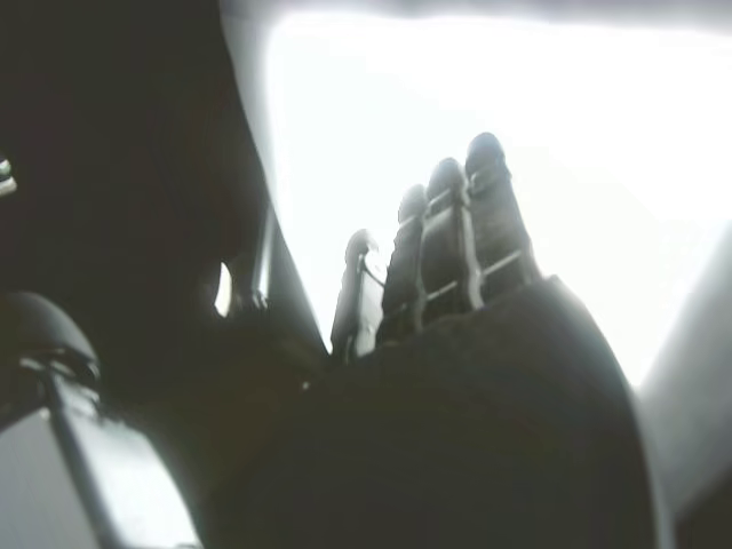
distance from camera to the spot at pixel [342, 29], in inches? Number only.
17.2
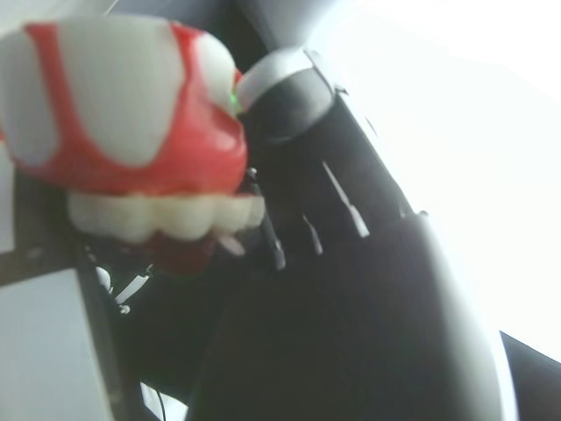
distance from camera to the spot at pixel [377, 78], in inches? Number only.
14.1
